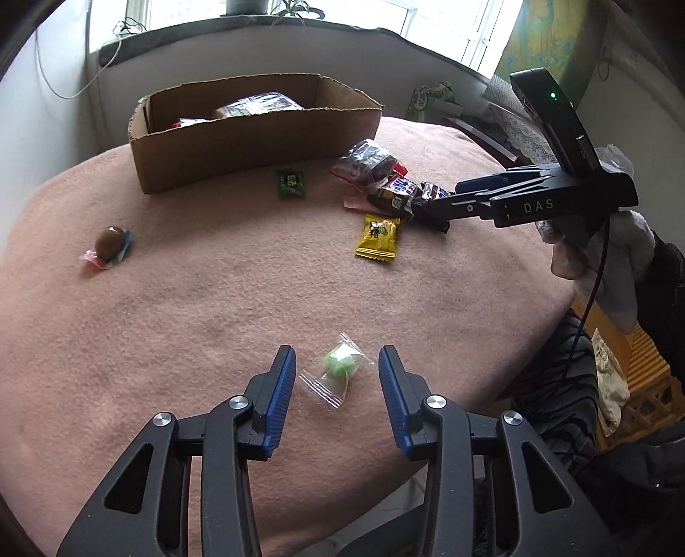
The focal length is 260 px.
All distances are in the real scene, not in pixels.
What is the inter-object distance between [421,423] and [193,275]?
0.15 metres

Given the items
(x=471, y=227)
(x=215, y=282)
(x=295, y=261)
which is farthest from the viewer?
(x=471, y=227)

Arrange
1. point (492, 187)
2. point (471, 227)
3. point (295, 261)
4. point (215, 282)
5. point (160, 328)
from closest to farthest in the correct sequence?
point (160, 328)
point (215, 282)
point (295, 261)
point (492, 187)
point (471, 227)

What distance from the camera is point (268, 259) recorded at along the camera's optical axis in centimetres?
17.0

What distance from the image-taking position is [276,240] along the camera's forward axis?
18.1cm

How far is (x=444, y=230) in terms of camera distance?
0.721 ft

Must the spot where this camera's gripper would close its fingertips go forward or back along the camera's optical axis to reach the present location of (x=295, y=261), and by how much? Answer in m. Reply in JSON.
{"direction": "forward", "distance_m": 0.043}

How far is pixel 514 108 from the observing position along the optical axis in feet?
3.21

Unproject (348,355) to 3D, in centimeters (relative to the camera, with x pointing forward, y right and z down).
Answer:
(13.0, 0.5, 3.5)

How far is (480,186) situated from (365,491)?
273 millimetres

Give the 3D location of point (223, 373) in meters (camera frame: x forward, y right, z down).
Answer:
(0.121, -0.059, 0.045)

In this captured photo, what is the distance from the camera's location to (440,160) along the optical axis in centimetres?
33.5

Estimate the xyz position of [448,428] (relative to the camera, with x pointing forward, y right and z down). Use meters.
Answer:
(0.063, 0.032, 0.041)

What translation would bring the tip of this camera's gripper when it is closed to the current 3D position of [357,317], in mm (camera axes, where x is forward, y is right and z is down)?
(27, 12, -16)

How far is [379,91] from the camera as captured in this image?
0.76 m

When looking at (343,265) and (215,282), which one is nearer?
(215,282)

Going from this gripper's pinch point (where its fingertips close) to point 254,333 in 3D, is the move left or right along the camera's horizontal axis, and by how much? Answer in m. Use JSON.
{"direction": "left", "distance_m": 0.046}

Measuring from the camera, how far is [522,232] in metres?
0.27

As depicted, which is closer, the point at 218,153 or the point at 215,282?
the point at 215,282

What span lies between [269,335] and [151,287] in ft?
0.28

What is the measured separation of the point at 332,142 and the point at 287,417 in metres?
0.25

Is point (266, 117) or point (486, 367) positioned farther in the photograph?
point (266, 117)

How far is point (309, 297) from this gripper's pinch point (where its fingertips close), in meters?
0.04

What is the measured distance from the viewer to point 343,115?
21.8 centimetres

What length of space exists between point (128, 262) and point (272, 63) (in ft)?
2.40

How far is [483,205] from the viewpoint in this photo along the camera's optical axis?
155 millimetres

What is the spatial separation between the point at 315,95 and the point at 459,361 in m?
0.40
